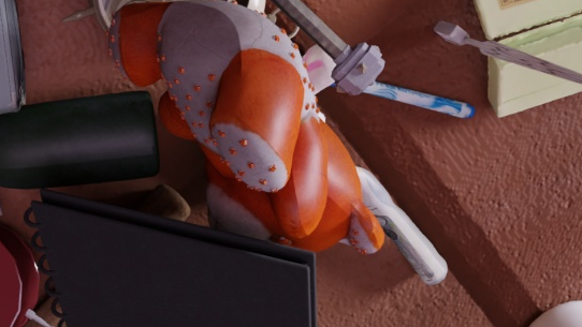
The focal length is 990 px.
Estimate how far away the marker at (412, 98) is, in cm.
66.2
